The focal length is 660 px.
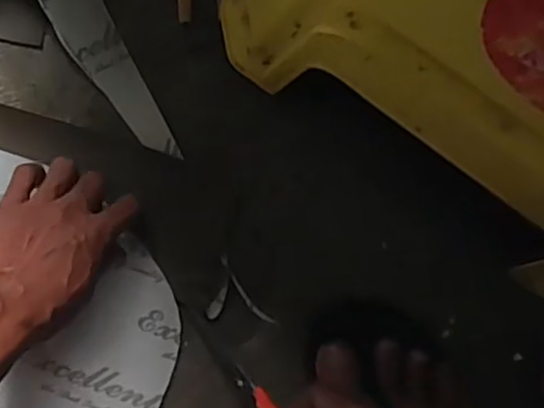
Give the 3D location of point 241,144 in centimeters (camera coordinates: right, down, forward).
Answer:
(-2.6, -4.9, 53.4)

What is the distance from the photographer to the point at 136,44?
531 millimetres

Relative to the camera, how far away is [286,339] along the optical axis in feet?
1.758

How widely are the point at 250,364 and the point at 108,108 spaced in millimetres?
231

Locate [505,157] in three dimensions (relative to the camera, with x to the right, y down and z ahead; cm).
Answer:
(13.4, -2.9, 41.3)

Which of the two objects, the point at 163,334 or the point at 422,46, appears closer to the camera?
the point at 422,46

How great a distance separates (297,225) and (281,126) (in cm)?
7.9

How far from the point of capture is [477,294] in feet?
1.888

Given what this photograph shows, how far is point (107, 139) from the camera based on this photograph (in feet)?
1.724

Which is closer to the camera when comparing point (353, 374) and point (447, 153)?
point (447, 153)

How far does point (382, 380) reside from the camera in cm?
52.9

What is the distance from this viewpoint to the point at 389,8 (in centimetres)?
36.2

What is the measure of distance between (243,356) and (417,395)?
0.428ft

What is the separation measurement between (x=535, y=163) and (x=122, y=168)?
29.5 centimetres

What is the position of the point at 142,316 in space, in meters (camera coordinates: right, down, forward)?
(-0.104, 0.088, 0.526)

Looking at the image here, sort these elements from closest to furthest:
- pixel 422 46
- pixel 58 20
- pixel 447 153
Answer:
pixel 422 46, pixel 447 153, pixel 58 20

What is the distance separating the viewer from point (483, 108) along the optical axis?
1.280 feet

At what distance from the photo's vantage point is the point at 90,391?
515mm

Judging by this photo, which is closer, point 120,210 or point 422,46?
point 422,46

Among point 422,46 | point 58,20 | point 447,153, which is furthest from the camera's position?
point 58,20

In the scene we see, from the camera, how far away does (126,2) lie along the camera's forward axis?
0.530m

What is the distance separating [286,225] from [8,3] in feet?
0.952

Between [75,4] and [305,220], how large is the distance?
25.3 centimetres
